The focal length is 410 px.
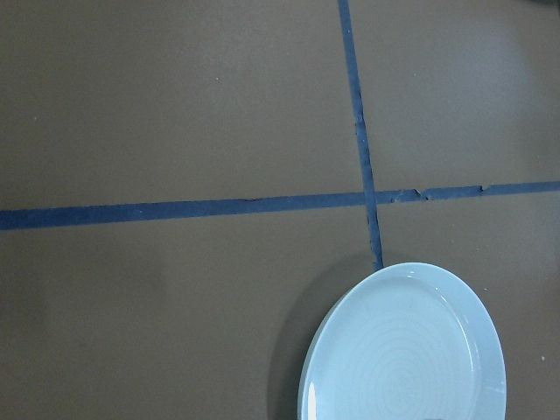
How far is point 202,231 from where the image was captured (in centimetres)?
24.5

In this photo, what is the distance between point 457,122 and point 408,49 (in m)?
0.077

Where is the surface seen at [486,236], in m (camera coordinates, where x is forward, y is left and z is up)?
(0.359, -0.182, -0.021)

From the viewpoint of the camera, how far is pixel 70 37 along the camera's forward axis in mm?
223

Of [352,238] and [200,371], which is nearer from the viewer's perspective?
[200,371]

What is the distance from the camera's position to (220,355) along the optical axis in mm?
242

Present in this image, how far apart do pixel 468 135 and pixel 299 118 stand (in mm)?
173

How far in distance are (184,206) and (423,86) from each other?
23.0 centimetres

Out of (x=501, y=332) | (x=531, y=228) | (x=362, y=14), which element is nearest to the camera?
(x=362, y=14)

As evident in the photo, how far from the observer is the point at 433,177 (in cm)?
33.8

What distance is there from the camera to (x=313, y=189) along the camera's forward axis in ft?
0.931

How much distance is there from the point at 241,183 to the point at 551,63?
390mm

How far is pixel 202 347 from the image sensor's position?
238 millimetres

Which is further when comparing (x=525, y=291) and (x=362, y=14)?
(x=525, y=291)

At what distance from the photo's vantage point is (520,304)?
370 millimetres

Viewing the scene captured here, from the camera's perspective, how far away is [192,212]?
9.59 inches

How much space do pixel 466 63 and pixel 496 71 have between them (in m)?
0.042

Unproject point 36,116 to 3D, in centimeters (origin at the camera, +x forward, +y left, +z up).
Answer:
(21.2, 12.7, 5.0)

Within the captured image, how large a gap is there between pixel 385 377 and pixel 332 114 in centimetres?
19.3

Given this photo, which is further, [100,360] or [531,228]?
[531,228]

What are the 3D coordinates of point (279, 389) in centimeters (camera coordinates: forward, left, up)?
(25.6, 0.1, -11.2)

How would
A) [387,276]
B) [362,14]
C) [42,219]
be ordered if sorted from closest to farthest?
[42,219], [387,276], [362,14]

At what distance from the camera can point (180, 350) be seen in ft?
0.761
